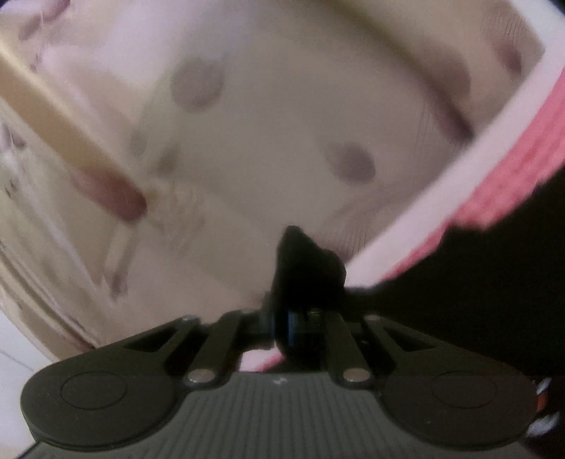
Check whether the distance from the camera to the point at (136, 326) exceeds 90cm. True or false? False.
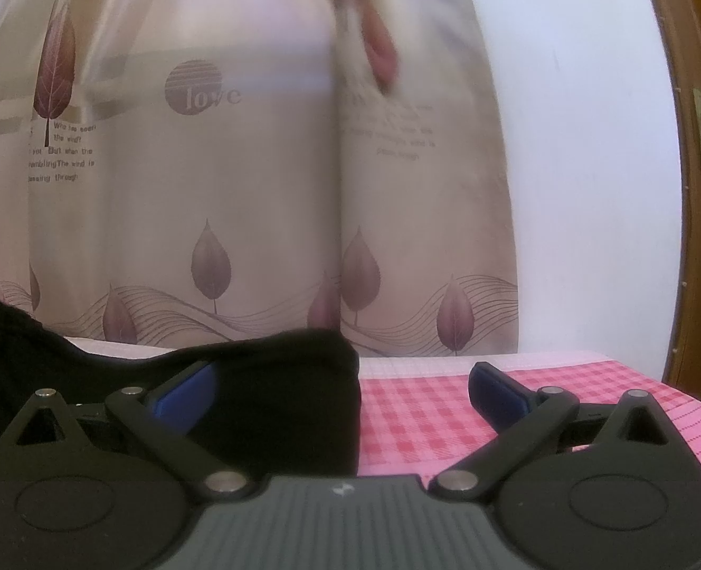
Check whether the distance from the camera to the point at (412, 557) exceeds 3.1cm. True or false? True.
